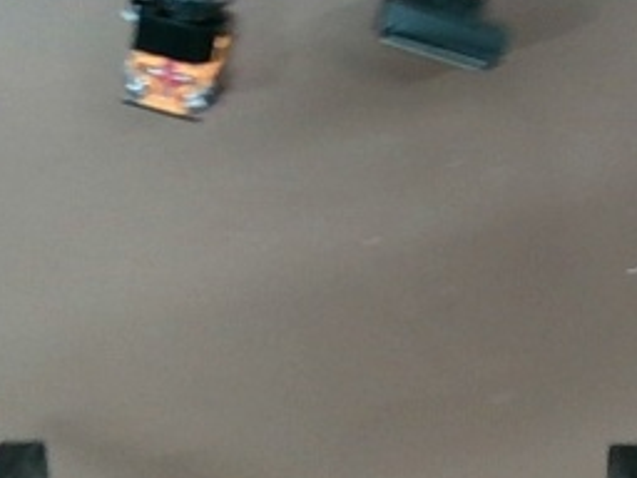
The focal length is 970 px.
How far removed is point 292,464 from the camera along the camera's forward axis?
507 millimetres

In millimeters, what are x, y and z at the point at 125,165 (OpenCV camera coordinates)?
(-86, -34, 436)

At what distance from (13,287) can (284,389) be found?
0.14 m

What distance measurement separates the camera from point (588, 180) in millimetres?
414

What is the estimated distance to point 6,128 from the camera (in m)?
0.43

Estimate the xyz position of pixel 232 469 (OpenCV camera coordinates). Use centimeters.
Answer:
(-4.3, 11.7, 51.3)

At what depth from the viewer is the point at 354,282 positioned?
1.481 feet

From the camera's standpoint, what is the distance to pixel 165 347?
18.92 inches

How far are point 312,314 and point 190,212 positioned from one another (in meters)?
0.07

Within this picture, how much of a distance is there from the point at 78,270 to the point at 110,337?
39 millimetres

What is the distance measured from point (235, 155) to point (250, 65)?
0.04 m

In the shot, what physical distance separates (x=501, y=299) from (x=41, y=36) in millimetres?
236

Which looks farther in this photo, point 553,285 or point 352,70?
point 553,285

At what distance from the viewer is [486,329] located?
455 mm

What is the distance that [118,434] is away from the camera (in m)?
0.51

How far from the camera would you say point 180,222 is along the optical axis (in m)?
0.45

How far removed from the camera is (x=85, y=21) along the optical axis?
40.6cm

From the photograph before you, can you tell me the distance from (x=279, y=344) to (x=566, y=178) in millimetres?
158

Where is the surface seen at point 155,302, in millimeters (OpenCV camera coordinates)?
(-77, 29, 469)
